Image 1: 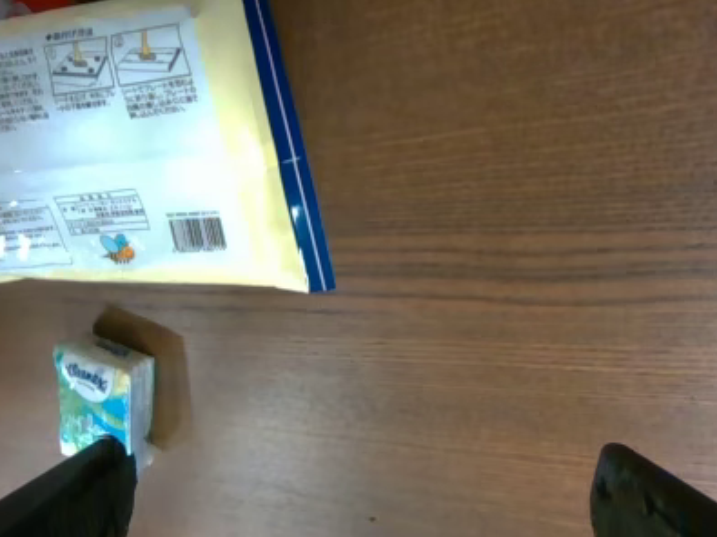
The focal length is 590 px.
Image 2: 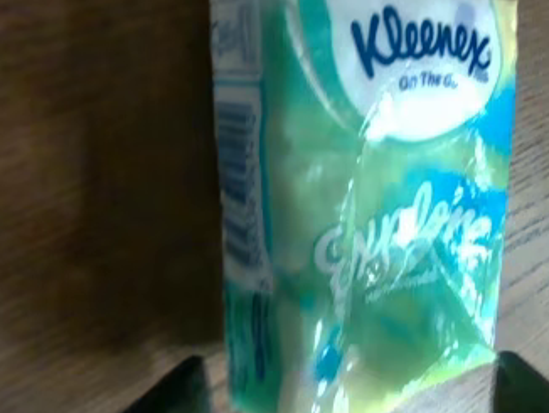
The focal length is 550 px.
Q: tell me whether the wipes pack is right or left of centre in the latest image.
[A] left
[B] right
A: [B] right
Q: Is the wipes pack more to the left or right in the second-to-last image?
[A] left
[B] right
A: [A] left
